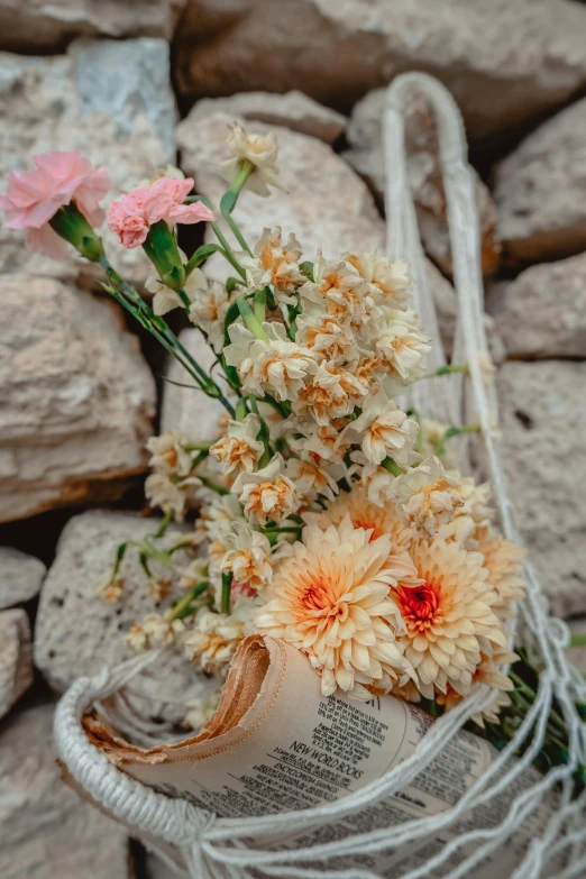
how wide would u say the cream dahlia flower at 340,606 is Approx. 3.3 in
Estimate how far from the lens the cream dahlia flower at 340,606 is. Approx. 16.3 in
